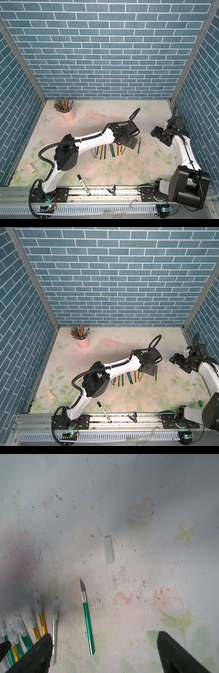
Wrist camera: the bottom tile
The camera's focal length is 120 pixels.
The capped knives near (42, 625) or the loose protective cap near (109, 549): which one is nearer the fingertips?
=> loose protective cap
